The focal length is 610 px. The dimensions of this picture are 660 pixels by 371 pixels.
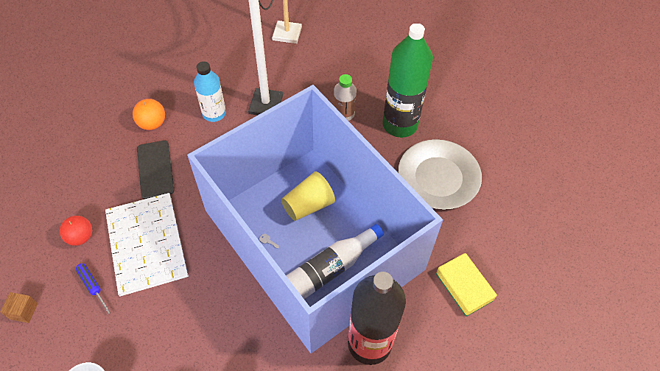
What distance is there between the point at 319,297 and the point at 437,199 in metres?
0.352

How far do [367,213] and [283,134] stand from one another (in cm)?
25.8

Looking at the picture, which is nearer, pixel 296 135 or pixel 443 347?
pixel 443 347

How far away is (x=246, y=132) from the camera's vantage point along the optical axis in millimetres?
1225

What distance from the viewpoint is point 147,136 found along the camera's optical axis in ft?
4.810

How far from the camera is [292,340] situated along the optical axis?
1206 millimetres

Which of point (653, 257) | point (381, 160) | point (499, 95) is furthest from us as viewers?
point (499, 95)

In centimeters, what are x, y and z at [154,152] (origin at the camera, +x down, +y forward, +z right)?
(-7.7, 143.1, -41.3)

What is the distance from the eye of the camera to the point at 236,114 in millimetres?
1505

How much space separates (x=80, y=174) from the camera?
140.7cm

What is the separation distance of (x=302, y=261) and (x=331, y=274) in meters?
0.090

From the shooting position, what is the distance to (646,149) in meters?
1.462

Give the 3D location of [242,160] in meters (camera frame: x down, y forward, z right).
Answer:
(-0.054, 1.289, -0.185)

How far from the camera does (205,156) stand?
1.196 m

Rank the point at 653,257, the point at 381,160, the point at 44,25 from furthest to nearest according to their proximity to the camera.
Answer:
the point at 44,25 > the point at 653,257 > the point at 381,160

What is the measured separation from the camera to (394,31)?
166.3 cm

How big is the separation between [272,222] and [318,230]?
10.3cm

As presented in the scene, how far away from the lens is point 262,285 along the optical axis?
1.243 meters

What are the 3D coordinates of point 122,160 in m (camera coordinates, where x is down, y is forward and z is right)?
(-0.058, 1.428, -0.486)

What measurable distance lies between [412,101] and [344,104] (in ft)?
0.566

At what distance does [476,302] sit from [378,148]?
1.434ft

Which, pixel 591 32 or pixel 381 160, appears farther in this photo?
pixel 591 32

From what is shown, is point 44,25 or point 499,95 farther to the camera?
point 44,25
